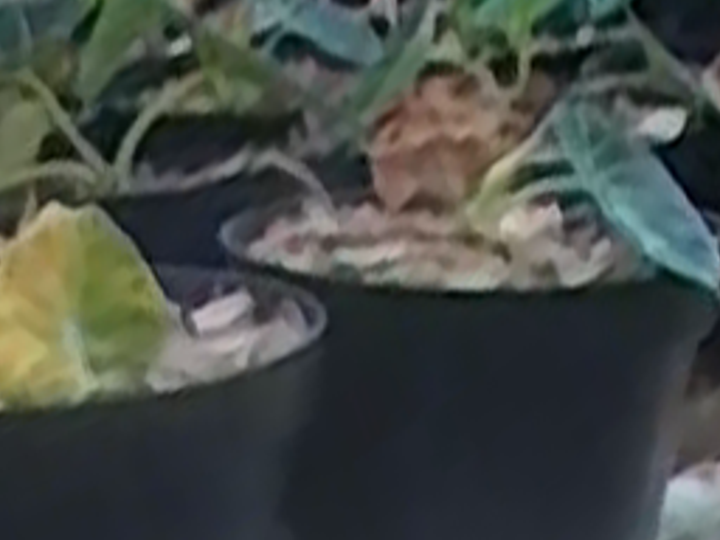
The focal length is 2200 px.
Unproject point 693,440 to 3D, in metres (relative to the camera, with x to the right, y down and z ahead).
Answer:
(0.140, 0.072, 0.925)

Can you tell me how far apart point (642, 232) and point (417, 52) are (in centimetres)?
28.0

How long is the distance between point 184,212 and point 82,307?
0.576 ft

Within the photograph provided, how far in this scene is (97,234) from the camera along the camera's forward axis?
585 mm

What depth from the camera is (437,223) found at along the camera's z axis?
0.779 meters

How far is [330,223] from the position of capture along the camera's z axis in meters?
0.780

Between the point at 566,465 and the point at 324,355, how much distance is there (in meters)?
0.124

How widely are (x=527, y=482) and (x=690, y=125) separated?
225mm

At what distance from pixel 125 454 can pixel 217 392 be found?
0.099 ft

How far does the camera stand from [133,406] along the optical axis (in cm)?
57.7

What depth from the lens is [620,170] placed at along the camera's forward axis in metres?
0.722

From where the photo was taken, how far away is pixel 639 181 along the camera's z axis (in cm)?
71.2

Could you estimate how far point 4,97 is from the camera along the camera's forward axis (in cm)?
85.9

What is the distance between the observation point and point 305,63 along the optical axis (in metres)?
1.072

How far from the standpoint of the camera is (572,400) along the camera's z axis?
712 millimetres

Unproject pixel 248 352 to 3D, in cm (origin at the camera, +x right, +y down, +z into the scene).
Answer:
(-3.0, 2.3, 60.1)

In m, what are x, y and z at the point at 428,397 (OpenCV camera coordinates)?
(0.021, 0.040, 0.683)
